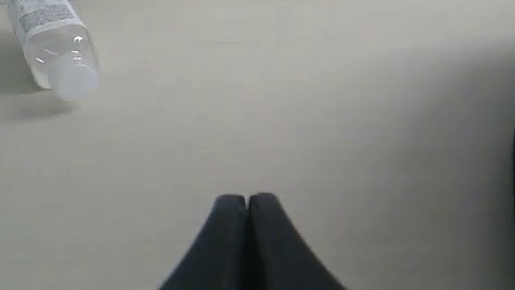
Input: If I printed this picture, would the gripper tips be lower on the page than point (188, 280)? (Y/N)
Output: N
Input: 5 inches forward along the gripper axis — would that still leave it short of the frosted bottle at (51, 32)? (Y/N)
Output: Y
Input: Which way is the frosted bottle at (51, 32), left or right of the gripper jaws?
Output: left
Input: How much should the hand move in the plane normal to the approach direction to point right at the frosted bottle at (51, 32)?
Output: left: 6.1 inches, down: 1.5 inches
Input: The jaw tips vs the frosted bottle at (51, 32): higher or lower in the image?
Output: lower
